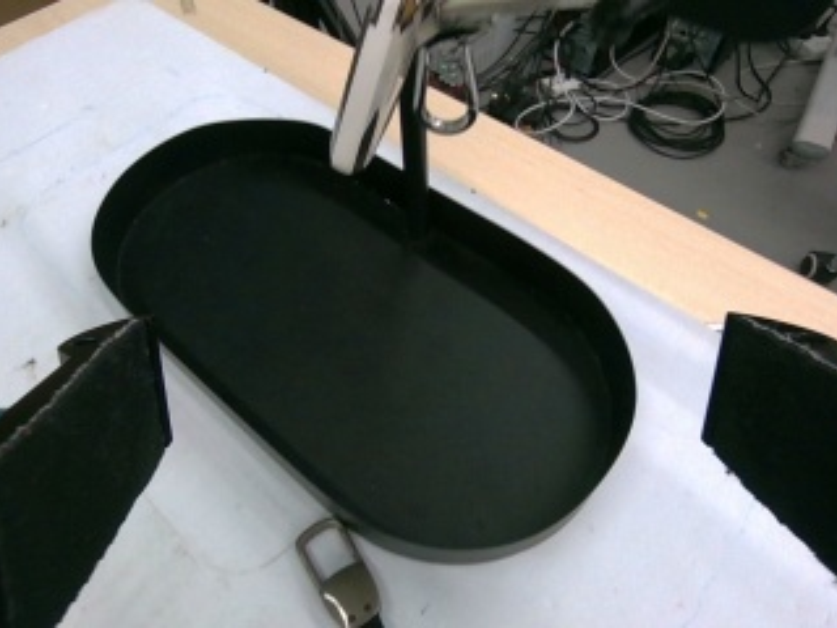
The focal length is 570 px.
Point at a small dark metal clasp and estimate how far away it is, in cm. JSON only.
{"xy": [349, 590], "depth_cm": 21.6}
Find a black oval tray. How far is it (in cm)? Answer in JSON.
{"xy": [417, 365], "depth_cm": 27.7}
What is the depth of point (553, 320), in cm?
28.5
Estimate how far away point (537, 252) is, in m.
0.275
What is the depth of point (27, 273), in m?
0.325
